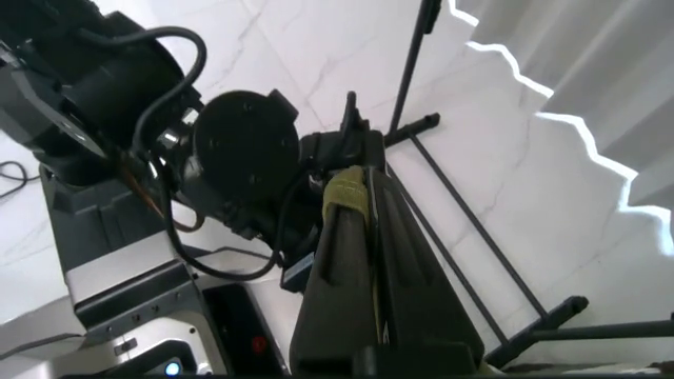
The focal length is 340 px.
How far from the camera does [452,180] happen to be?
114.3 cm

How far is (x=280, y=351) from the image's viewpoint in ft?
2.248

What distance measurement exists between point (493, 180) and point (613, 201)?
40.6cm

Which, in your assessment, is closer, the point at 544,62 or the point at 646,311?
the point at 646,311

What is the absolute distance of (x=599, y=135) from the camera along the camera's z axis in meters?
1.151

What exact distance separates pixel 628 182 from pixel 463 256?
650 mm

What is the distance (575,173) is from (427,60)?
0.691m

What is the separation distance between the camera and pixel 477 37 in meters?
1.393

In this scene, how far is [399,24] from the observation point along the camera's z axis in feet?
4.782

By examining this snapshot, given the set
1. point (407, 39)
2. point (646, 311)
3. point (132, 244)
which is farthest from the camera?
point (407, 39)

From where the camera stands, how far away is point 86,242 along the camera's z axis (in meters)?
0.482

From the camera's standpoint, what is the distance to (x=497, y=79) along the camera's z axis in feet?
4.391

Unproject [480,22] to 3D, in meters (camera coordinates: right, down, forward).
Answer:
(0.588, -0.673, 1.346)

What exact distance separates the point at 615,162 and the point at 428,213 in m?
0.685

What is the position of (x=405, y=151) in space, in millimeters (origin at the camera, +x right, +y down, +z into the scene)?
(250, -137, 1187)

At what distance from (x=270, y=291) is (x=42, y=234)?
2.555ft

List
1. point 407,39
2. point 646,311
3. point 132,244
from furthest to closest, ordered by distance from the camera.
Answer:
point 407,39
point 646,311
point 132,244

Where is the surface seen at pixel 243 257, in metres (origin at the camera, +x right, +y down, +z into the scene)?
(-0.206, 0.153, 0.771)

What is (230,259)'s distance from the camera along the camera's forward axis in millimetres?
767

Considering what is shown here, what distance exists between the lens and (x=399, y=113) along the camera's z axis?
3.439 ft

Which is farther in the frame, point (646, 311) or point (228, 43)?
point (228, 43)

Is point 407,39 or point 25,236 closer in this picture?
point 25,236

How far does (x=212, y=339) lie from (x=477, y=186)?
0.957 m
